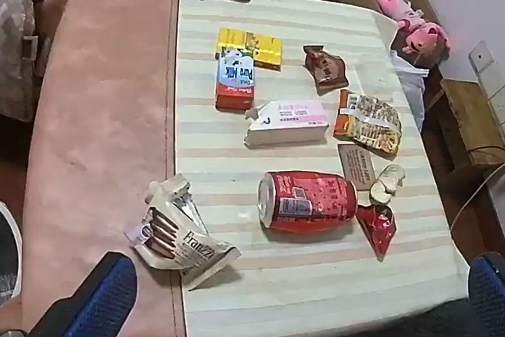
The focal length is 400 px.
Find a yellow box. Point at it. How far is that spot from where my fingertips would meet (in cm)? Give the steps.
Where the fingertips would meet: pixel (301, 242), depth: about 13.1 cm
Yellow box: pixel (266, 48), depth: about 62.2 cm
Ahead = object depth - fingertip depth = 62.2 - 13.1 = 49.1 cm
Right of the fingertips: about -5.5 cm
Down from the fingertips: about -17.5 cm
Straight-line distance = sqrt(ahead^2 + right^2 + down^2) = sqrt(49.1^2 + (-5.5)^2 + (-17.5)^2) = 52.4 cm
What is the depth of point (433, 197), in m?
0.60
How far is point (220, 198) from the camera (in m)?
0.49
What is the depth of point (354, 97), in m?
0.62
